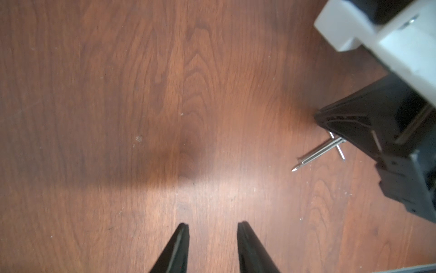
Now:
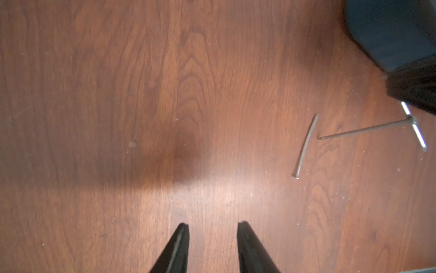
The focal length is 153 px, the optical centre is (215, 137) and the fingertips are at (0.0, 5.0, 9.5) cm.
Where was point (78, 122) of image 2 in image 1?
[85, 117]
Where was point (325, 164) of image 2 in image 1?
[327, 160]
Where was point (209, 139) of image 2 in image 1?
[213, 134]
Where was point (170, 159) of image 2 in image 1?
[176, 154]
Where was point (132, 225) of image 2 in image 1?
[138, 218]
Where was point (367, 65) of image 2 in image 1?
[369, 62]
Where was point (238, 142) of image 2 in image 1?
[242, 137]
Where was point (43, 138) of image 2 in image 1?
[51, 131]
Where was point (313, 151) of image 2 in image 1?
[316, 147]
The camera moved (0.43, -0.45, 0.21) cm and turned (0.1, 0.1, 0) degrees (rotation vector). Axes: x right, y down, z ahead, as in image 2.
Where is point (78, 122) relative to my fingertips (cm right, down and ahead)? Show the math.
Match in image 1: (85, 117)
Lens distortion: small
Corrected for the turn = (85, 117) rotated by (-0.1, -0.1, 0) degrees = (85, 117)
Disparity in x = 85 - 78 = 7 px, too small to triangulate
Depth ≈ 12.6 cm
Right of the camera ≈ -11.4 cm
Down from the camera ≈ -1.1 cm
From the fingertips = (right, down, depth) - fingertips = (-11.4, -1.1, 12.6) - (0.0, 5.0, 9.5) = (-11.4, -6.1, 3.1) cm
Between the fingers? no
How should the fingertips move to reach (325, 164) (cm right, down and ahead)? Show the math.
Match in image 1: (327, 160)
Lens distortion: small
Corrected for the turn = (327, 160) rotated by (-0.1, -0.1, 0) degrees = (327, 160)
Disparity in y = 160 - 164 = -4 px, too small to triangulate
Depth ≈ 18.4 cm
Right of the camera = (x - centre x) * depth / focal length = (325 - 215) * 18.4 / 153 = 13.2 cm
Down from the camera = (y - centre y) * depth / focal length = (164 - 137) * 18.4 / 153 = 3.2 cm
From the fingertips = (right, down, depth) - fingertips = (13.2, 3.2, 18.4) - (0.0, 5.0, 9.5) = (13.2, -1.8, 8.9) cm
Between the fingers? no
